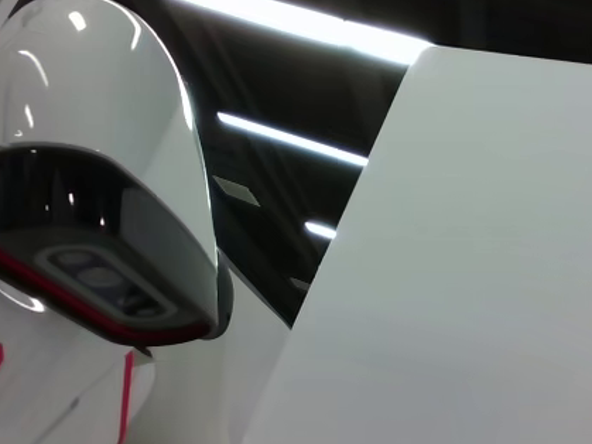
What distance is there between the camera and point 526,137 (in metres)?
0.949

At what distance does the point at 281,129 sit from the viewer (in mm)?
5264

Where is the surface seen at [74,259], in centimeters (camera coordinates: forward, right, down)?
(28.4, -7.2, 1.2)

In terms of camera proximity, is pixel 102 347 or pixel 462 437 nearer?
pixel 102 347

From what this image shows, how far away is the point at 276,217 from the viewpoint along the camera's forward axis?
6.105 meters

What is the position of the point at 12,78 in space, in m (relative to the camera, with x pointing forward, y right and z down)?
(0.271, -0.088, -0.045)

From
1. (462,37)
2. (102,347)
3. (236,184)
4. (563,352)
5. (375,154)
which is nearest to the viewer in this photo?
(102,347)

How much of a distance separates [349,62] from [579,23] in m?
1.248

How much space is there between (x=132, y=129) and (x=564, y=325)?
667mm

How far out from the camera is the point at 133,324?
1.162 feet

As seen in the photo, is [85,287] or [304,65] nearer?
[85,287]

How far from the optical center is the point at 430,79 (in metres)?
1.022

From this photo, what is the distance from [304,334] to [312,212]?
5.061m

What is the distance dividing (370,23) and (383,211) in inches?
124.72

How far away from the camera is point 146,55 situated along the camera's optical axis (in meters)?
0.319

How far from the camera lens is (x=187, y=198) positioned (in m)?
0.325

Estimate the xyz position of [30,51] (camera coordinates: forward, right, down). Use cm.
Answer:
(27.7, -8.4, -5.4)

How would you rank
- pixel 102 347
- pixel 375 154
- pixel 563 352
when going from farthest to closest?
pixel 375 154, pixel 563 352, pixel 102 347

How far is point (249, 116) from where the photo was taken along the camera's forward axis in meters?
5.311

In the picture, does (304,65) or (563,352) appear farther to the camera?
(304,65)

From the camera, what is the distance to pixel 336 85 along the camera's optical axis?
455.8 cm

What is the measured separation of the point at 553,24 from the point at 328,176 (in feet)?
7.228

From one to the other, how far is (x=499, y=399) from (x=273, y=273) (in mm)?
5393
